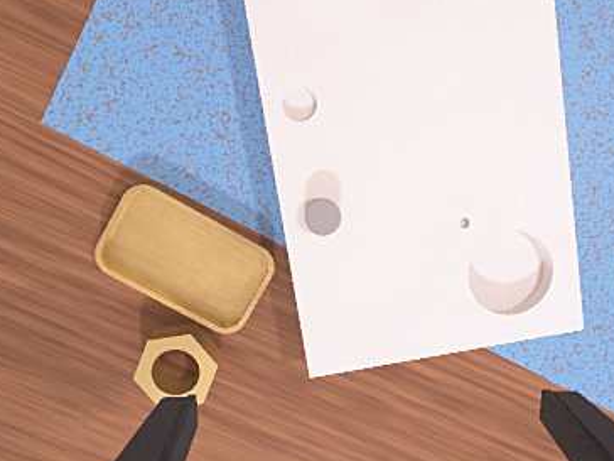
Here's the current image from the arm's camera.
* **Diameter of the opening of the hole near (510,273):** 1.4 inches
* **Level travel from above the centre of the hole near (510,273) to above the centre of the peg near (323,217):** 3.3 inches
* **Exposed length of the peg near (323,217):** 0.3 inches
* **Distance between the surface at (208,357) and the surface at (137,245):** 2.3 inches
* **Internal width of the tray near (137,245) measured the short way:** 1.5 inches
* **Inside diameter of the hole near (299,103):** 0.5 inches
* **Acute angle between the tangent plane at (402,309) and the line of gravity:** 90 degrees
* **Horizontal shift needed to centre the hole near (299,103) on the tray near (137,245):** 3.2 inches
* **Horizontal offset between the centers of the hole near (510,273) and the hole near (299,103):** 4.4 inches
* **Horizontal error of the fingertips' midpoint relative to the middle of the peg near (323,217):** 1.0 inches
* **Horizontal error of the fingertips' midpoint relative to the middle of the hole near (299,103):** 2.7 inches
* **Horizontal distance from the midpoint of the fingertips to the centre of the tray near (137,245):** 2.3 inches
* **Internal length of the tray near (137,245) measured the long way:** 2.6 inches
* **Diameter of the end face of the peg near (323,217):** 0.6 inches
